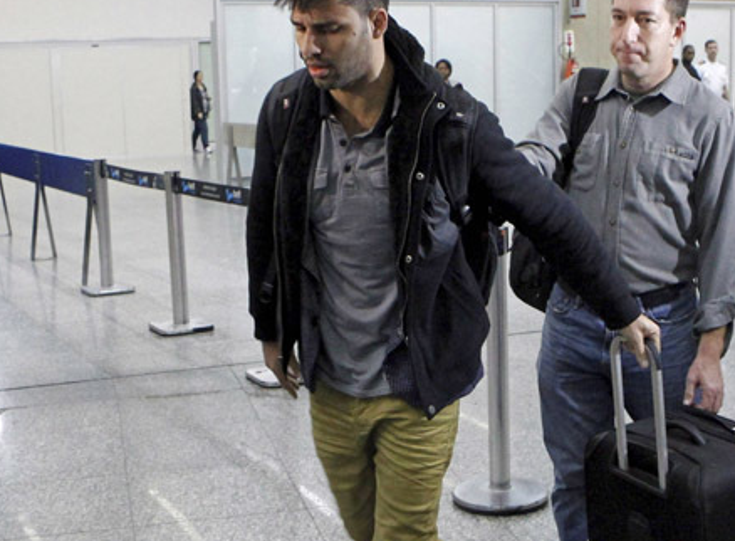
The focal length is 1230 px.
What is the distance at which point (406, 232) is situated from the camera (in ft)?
7.78

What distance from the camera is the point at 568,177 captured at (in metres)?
2.96

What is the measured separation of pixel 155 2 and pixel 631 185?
24661 millimetres

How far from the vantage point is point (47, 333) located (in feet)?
24.7

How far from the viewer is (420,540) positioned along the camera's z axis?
2.54 meters

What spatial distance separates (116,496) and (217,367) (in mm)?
2024

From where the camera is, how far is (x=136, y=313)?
26.7 ft

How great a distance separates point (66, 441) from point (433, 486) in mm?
3089

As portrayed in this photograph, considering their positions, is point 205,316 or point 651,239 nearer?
point 651,239

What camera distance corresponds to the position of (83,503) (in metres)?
4.46

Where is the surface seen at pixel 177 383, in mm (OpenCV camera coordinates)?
(-951, 567, 6192)

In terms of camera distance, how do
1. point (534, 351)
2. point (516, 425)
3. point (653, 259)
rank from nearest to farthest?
point (653, 259), point (516, 425), point (534, 351)

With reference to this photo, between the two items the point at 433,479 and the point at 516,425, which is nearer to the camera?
the point at 433,479

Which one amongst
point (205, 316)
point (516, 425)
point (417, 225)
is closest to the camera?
point (417, 225)

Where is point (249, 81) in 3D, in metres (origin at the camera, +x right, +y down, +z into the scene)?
(-1.57, -2.51, 16.51)

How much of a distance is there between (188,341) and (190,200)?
889 cm

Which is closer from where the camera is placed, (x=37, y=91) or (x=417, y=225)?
(x=417, y=225)

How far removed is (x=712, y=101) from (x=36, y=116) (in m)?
22.9

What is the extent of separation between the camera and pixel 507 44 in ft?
57.6

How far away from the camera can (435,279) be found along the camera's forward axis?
2418mm

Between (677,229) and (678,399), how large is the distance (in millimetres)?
409

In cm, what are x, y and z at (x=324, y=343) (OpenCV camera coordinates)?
(-9, 15, 255)

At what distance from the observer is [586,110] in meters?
2.92
